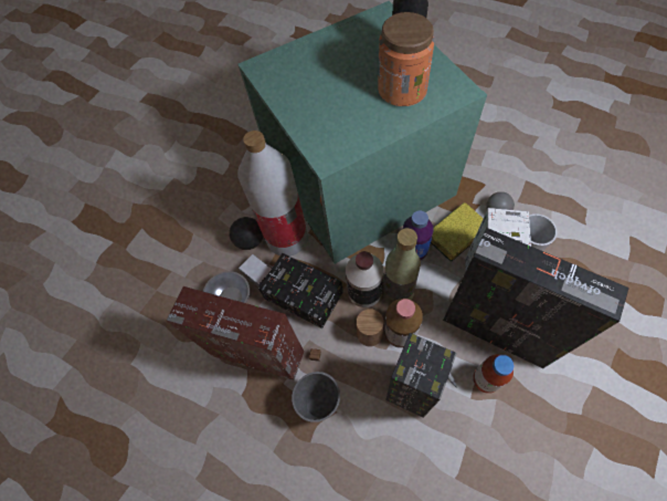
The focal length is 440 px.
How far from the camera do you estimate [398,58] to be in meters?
0.62

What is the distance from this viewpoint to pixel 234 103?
1134 mm

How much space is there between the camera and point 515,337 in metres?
0.74

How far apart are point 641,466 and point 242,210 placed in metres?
0.88

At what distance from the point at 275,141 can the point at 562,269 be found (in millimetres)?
627

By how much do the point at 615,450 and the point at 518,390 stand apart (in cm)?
17.6

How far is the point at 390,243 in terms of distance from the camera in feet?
3.03

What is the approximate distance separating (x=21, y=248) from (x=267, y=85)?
65.2 centimetres

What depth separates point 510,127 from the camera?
1041 mm

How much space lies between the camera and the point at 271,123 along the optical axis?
0.91 m

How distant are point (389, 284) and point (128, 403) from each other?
509 millimetres

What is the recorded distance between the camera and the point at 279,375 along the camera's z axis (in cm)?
80.8

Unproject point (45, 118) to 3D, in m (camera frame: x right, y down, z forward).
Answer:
(-0.708, -0.327, 1.149)

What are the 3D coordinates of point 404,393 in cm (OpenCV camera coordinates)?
(10.7, 21.0, 65.2)

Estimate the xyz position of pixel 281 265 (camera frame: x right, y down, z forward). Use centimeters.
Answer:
(-9.8, 2.9, 85.6)

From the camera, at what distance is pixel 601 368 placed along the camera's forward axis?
0.78 meters

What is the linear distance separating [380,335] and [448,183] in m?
0.34

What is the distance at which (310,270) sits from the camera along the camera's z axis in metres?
0.85
